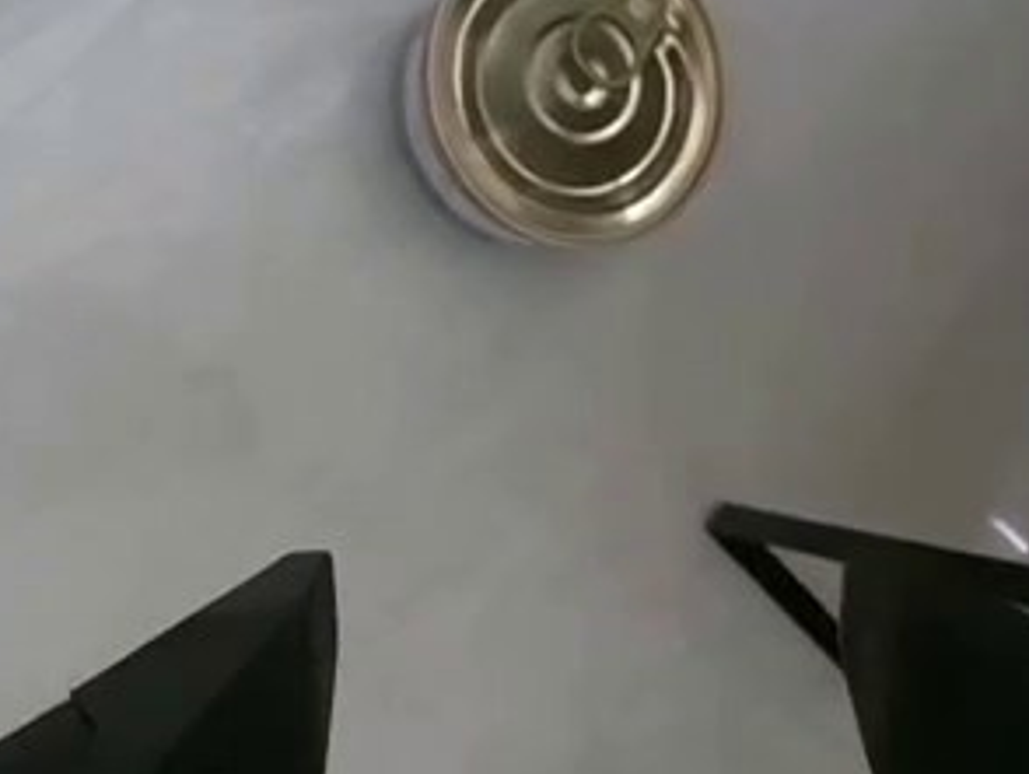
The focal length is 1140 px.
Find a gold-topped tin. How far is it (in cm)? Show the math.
Location: (568, 92)
Opposite edges: (407, 80), (719, 80)
Size in pixels = 719 - 407 = 312 px
True size: about 8.6 cm
Depth = focal length * true size / size in pixels = 1140 * 8.6 / 312 = 31.4 cm
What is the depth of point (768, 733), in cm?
38.4
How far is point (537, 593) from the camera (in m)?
0.351
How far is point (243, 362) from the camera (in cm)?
31.5
